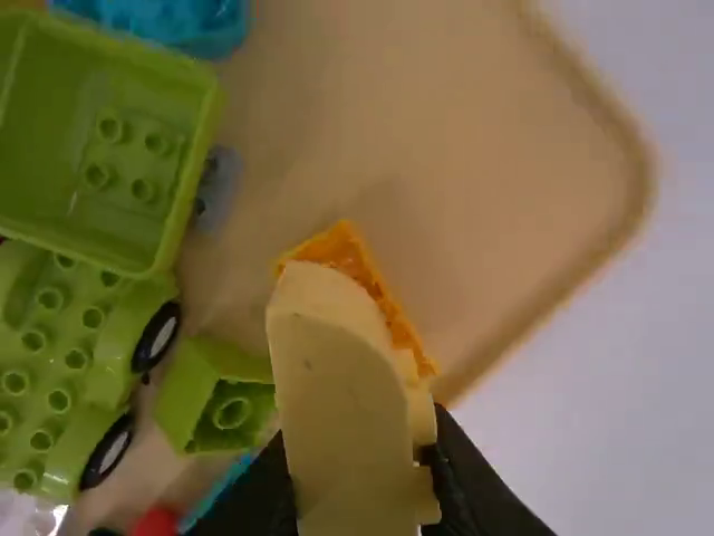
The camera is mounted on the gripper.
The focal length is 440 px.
Using depth, how far is the orange block at (351,258) from the green box at (102,134)? A rough figure will do. 0.09 meters
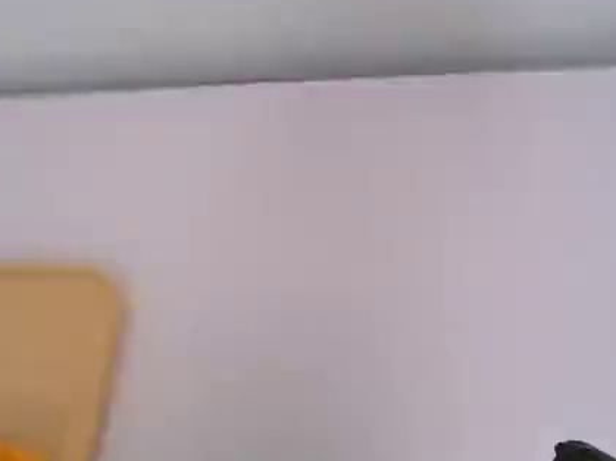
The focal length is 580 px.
Using depth, how far is the spot at pixel (305,270) from the spot at pixel (582,292)? A rough figure will do. 0.16 meters
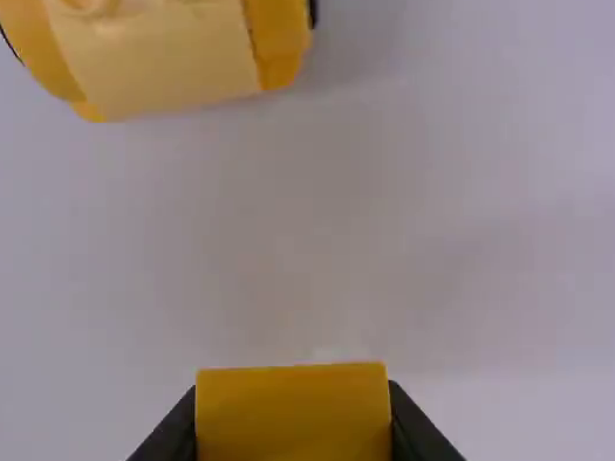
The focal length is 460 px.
Using depth, how far is the yellow block at (294,434) from the spot at pixel (8,228)? A rough figure will do. 0.10 meters
